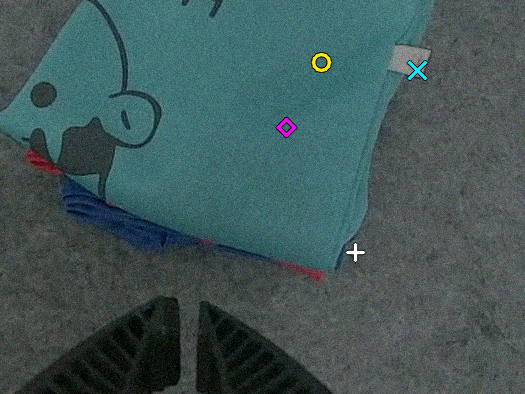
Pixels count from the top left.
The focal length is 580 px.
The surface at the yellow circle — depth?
24.6 centimetres
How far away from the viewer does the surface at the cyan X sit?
26.1 centimetres
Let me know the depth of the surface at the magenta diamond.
23.5 centimetres
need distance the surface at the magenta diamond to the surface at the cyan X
6.8 centimetres
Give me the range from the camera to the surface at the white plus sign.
31.9 centimetres
